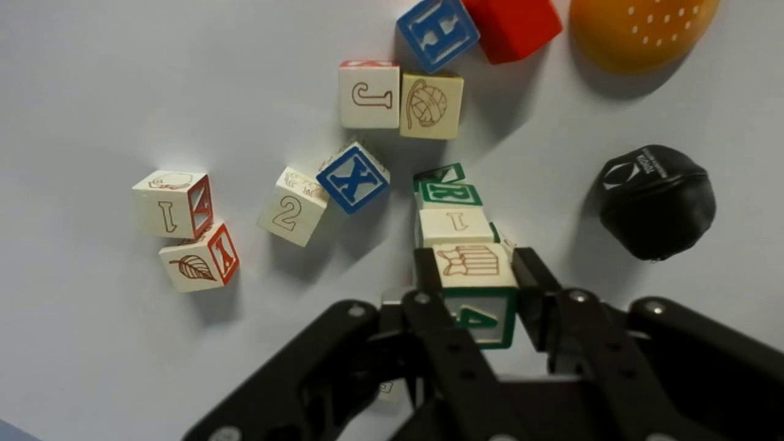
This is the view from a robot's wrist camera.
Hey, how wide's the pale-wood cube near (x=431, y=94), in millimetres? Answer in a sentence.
The width across the pale-wood cube near (x=431, y=94) works out to 30 mm.
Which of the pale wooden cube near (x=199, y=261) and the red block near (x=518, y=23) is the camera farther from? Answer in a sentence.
Measured from the camera, the farther of the pale wooden cube near (x=199, y=261) and the red block near (x=518, y=23) is the pale wooden cube.
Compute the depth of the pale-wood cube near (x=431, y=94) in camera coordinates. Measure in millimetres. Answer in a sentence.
From where the picture was taken, the pale-wood cube near (x=431, y=94) is about 220 mm away.
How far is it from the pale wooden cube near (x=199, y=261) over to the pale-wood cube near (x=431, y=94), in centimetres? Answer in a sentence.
Taking depth into account, the pale wooden cube near (x=199, y=261) and the pale-wood cube near (x=431, y=94) are 16 cm apart.
